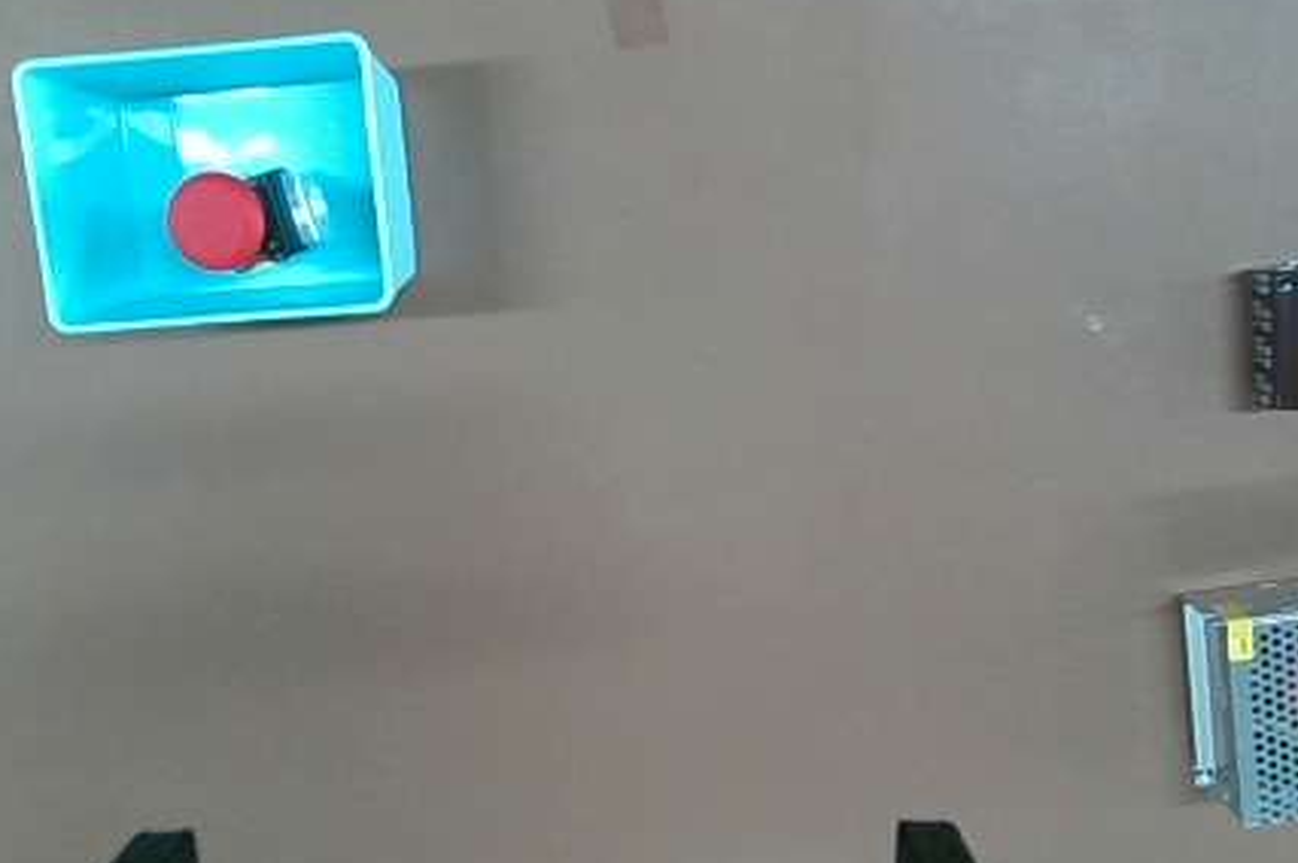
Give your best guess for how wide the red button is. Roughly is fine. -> The span of the red button from edge to edge is 4 cm.
